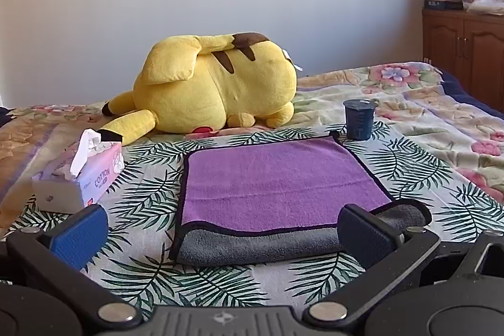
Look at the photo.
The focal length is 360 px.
Between the tissue box at (57, 194) and the yellow plush toy, the nearer to the camera turns out to be the tissue box.
The real width of the yellow plush toy is roughly 208 millimeters.
Measured in 3D, the distance from the tissue box at (57, 194) to the yellow plush toy at (236, 81) is 469 millimeters.
From the viewpoint of this photo, the purple towel is 474 millimeters away.
